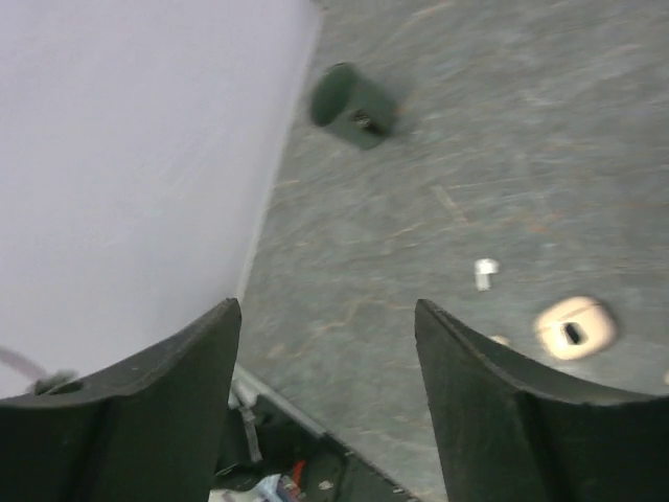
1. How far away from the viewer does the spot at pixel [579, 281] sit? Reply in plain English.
It's about 357 mm away.
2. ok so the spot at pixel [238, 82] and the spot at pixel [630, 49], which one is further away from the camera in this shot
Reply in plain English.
It would be the spot at pixel [238, 82].
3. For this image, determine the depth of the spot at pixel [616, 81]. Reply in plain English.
I'd say 372 mm.
